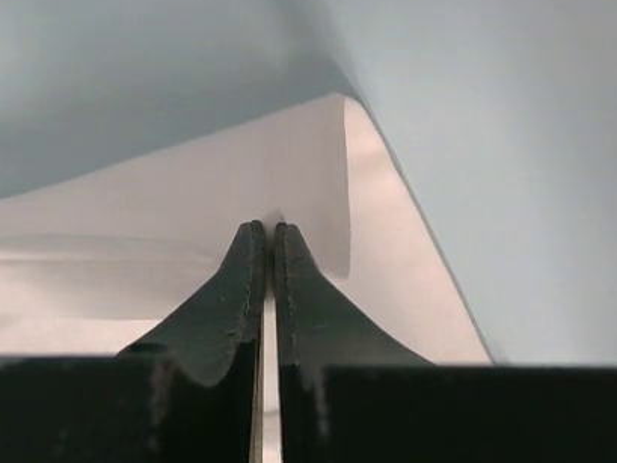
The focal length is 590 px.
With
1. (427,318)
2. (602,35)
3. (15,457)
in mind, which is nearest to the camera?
(15,457)

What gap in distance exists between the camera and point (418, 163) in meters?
0.227

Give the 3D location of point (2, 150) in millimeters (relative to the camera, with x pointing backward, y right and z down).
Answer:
(-245, -134, -35)

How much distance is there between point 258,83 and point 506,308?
0.138m

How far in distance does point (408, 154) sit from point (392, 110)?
0.060 ft

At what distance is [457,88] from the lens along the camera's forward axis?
0.695 ft

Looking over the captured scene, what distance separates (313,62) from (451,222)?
0.273ft

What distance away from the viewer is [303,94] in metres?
0.220

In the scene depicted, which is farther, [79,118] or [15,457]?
[79,118]

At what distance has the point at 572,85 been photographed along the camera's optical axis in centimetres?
20.6

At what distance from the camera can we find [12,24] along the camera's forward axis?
220 mm

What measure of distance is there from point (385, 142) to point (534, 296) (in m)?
0.091

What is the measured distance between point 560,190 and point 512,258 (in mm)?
33

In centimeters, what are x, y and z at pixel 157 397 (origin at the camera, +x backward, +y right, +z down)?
(-3.9, -1.0, 1.1)

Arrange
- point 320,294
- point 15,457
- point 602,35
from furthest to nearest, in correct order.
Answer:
1. point 602,35
2. point 320,294
3. point 15,457

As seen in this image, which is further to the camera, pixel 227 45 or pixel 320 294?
pixel 227 45

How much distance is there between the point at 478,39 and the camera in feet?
0.665

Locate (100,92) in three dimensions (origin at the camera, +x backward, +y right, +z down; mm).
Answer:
(-229, -84, -55)

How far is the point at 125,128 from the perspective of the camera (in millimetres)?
234

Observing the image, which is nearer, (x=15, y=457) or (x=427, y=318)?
(x=15, y=457)

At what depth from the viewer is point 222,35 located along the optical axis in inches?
8.37

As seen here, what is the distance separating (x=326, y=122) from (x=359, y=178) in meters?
0.026

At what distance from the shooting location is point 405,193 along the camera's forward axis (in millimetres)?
234
